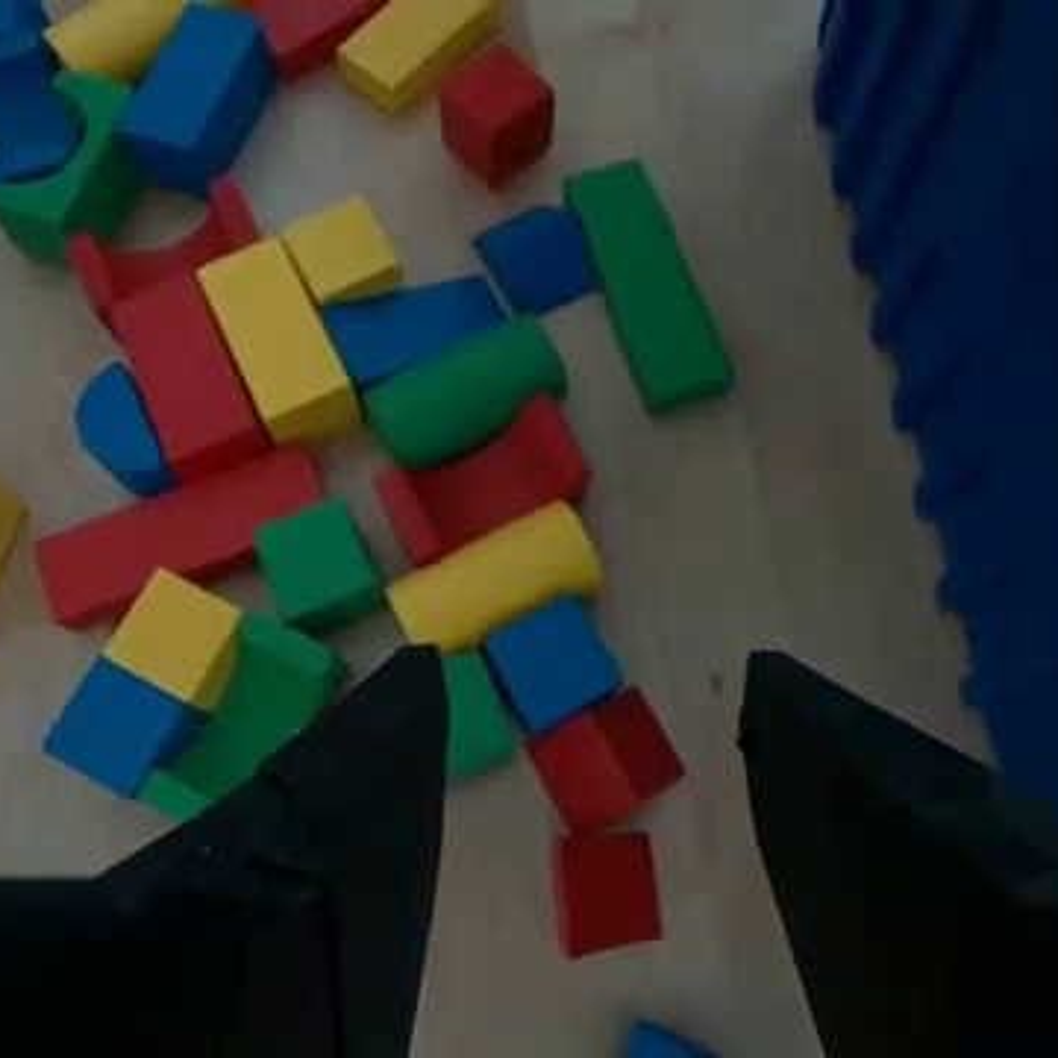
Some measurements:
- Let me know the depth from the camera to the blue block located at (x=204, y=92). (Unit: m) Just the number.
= 0.329
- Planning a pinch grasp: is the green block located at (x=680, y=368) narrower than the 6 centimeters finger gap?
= yes
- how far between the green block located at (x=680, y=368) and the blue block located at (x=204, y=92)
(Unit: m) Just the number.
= 0.191
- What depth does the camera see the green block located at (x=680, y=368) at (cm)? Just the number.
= 31.1
